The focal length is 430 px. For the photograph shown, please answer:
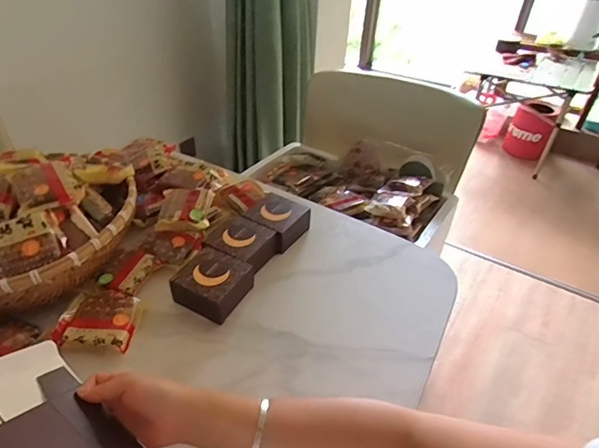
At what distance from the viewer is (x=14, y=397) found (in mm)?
383

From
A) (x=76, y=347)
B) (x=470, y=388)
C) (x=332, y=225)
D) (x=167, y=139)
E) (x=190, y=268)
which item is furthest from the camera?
(x=167, y=139)

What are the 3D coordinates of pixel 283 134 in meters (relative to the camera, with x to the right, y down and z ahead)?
(-0.059, -0.322, 1.549)

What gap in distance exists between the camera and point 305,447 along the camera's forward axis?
39.7 centimetres

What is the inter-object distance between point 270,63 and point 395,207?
31.46 inches

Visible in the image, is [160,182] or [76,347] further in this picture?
[160,182]

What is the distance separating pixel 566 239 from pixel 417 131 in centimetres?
115.1

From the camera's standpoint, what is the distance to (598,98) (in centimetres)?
198.1

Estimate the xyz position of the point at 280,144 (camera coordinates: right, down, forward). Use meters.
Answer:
(-0.071, -0.284, 1.547)

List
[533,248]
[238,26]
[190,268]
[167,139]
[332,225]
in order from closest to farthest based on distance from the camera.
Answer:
[190,268] → [332,225] → [238,26] → [533,248] → [167,139]

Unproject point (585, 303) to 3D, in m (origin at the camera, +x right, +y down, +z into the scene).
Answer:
(0.960, 0.270, 1.518)

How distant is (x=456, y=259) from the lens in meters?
1.653

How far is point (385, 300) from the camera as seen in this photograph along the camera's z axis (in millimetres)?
637

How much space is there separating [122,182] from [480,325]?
1232 millimetres

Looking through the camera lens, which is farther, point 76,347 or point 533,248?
point 533,248

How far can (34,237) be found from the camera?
52.3cm

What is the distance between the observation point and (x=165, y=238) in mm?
675

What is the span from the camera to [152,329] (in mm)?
560

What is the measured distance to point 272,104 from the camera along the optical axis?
149.2 cm

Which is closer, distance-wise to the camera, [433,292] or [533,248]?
[433,292]

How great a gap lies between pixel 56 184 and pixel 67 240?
0.081m

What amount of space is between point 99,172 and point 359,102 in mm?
725

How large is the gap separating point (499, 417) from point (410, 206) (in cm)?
76.1
